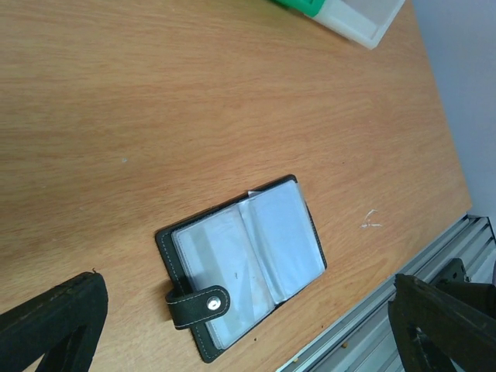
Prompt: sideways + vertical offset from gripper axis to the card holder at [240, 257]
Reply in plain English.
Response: Move 0.3 inches left and 3.5 inches down.

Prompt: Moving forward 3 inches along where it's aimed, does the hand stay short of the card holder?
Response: Yes.

